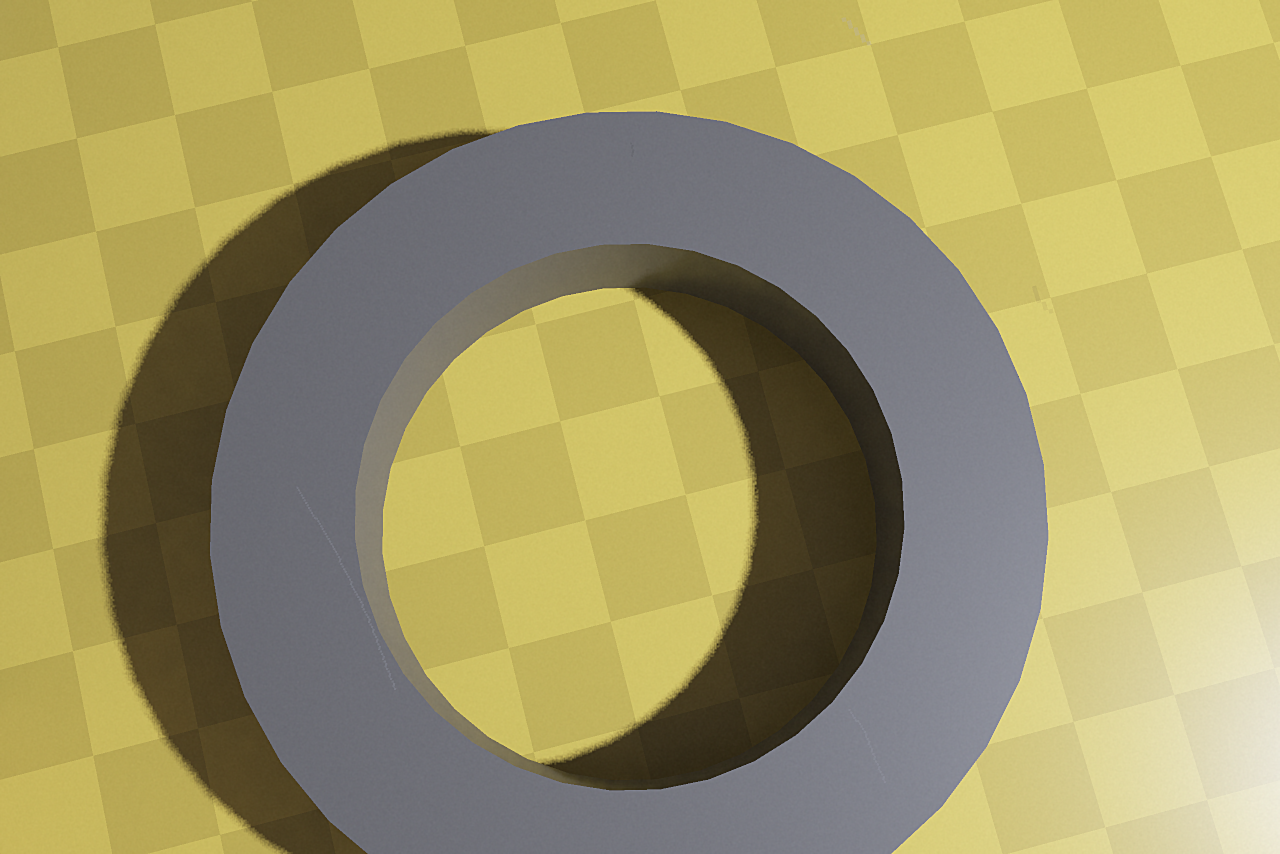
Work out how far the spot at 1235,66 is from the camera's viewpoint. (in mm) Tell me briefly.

That's 248 millimetres.

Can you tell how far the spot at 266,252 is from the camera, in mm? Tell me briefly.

The spot at 266,252 sits about 242 millimetres away.

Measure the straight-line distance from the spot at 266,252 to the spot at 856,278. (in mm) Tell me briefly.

Estimated: 93 millimetres.

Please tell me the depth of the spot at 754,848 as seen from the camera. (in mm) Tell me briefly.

204 millimetres, roughly.

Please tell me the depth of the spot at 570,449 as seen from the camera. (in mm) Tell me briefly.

The camera is 237 millimetres from the spot at 570,449.

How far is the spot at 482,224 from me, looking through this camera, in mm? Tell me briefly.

I'd estimate 218 millimetres.

